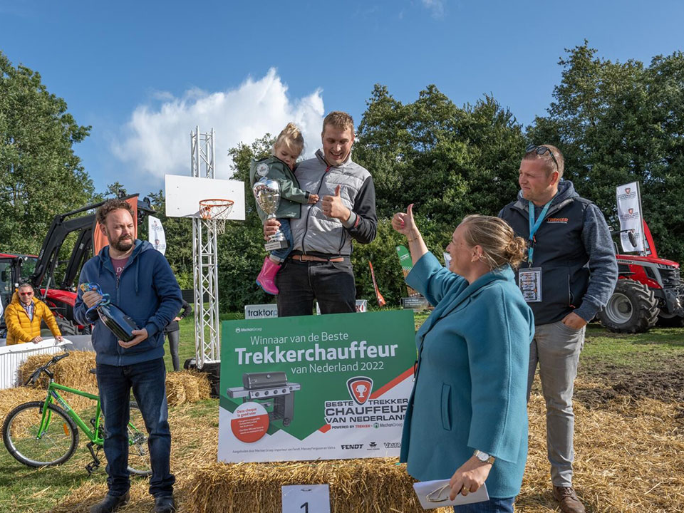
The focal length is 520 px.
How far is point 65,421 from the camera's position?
14.9ft

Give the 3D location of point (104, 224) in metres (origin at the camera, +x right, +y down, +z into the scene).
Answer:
(-1.45, -0.20, 3.16)

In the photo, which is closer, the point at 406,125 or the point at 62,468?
the point at 62,468

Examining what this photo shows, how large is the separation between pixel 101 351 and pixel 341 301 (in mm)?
1496

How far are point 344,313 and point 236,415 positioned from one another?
2.30 ft

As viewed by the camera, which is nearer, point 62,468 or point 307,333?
point 307,333

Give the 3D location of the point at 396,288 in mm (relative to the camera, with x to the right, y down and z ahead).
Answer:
(2373, 1377, 22428)

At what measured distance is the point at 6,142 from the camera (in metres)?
25.2

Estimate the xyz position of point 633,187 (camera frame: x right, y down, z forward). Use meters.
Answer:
(7.56, -1.81, 13.37)

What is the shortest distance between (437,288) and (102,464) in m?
3.68

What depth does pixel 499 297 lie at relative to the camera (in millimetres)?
1622

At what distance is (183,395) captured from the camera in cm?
661

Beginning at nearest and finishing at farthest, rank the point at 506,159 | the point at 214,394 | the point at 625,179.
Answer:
the point at 214,394 < the point at 625,179 < the point at 506,159

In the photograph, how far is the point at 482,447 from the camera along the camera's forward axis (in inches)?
59.8

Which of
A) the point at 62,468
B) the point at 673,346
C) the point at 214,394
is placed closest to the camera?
the point at 62,468

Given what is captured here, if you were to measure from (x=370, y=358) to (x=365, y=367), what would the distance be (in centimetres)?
5

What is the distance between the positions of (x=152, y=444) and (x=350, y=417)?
134 cm

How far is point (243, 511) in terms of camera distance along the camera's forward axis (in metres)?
2.32

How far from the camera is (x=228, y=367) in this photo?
2.53 meters

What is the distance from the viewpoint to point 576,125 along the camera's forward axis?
83.9 ft

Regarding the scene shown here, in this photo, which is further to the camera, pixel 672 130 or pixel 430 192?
pixel 430 192

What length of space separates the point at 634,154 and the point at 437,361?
2503cm

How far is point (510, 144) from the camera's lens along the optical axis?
1076 inches
